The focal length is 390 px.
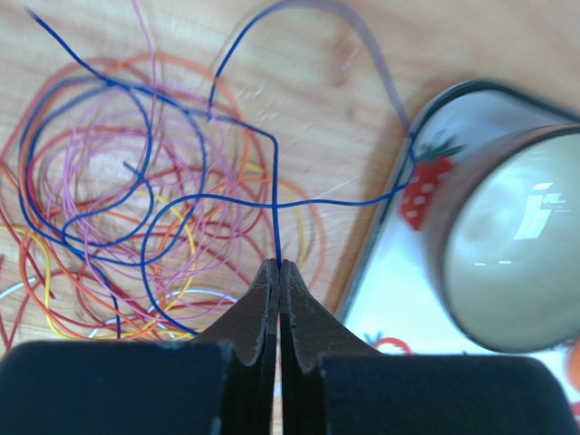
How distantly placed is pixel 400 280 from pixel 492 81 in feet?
0.451

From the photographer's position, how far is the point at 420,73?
23.4cm

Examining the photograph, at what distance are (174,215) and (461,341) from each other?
234 mm

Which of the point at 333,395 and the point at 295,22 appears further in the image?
the point at 295,22

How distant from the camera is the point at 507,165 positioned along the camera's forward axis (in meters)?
0.186

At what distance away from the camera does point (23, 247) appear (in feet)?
0.716

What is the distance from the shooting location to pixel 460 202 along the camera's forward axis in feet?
0.624

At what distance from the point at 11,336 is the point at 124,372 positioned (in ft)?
0.862

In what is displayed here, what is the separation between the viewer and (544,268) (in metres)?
0.248

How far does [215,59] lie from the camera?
0.211 metres

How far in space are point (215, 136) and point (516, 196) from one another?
0.192 metres

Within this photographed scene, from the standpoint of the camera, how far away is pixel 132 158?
21.8 cm

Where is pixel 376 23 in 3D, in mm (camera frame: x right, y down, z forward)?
(49, -109, 220)

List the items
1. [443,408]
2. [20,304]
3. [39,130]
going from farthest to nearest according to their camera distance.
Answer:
[20,304] → [39,130] → [443,408]

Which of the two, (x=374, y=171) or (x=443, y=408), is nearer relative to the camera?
(x=443, y=408)

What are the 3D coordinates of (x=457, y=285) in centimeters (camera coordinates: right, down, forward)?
(9.9, 4.1, 23.3)

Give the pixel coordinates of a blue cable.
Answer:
(275, 208)

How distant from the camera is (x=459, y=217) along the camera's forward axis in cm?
19.1
